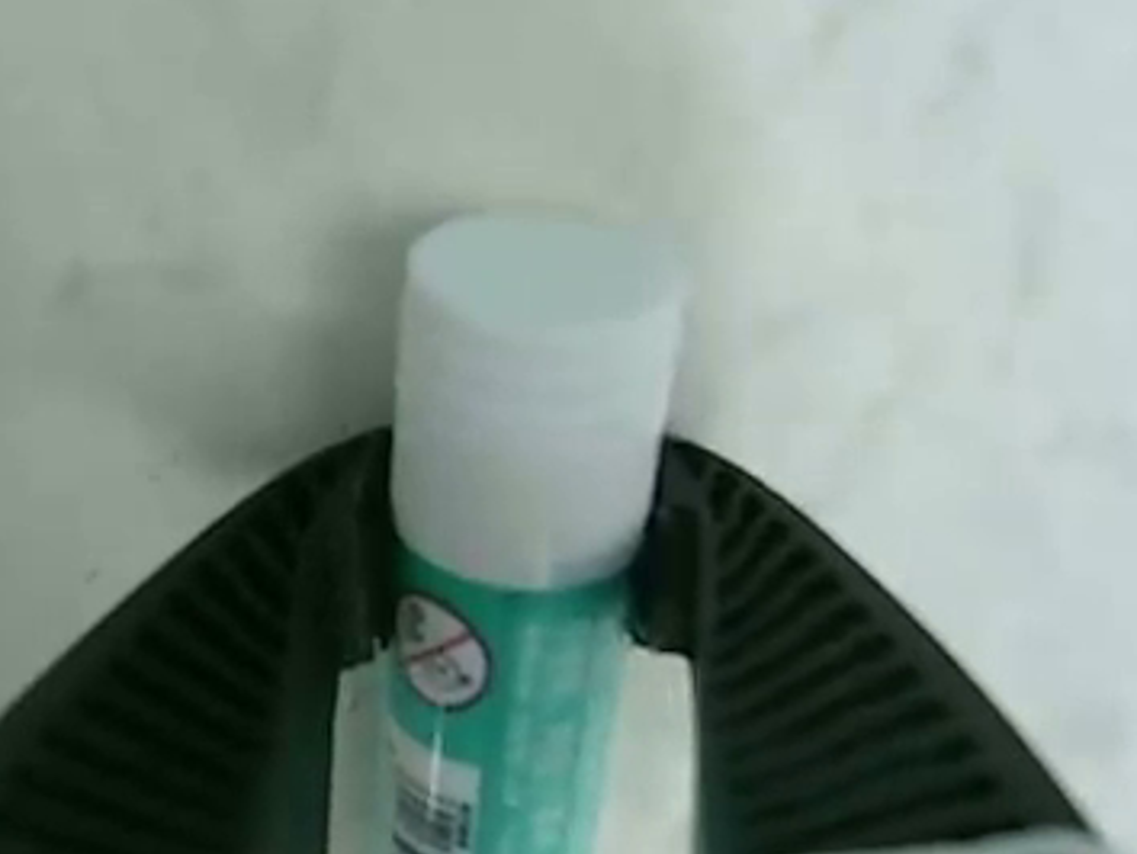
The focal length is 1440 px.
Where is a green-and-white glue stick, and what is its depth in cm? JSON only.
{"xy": [531, 338], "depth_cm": 11.0}
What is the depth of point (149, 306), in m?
0.136
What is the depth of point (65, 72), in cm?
12.6
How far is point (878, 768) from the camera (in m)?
0.095
